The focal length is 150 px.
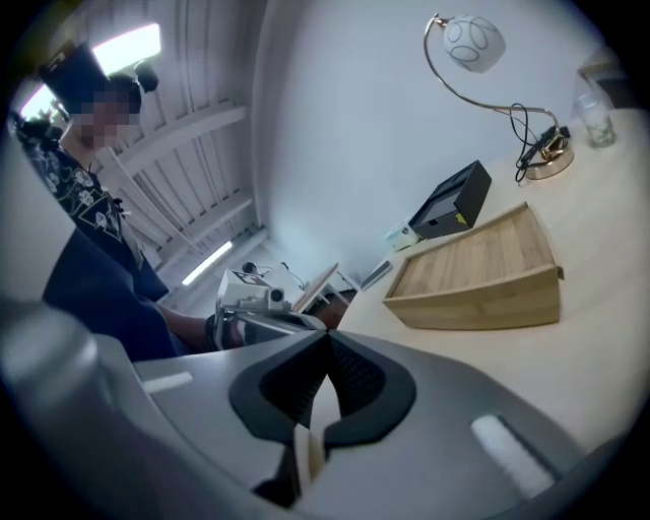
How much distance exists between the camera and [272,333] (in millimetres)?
133
